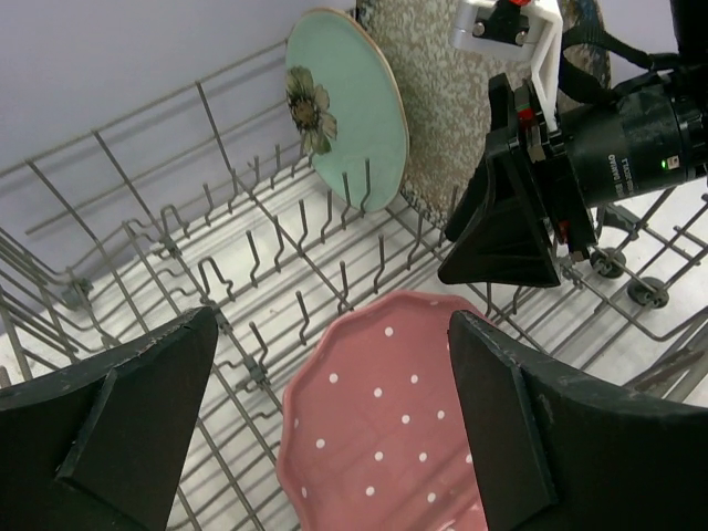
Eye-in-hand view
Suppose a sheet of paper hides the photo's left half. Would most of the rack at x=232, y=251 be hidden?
yes
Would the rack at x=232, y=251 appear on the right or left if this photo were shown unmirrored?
left
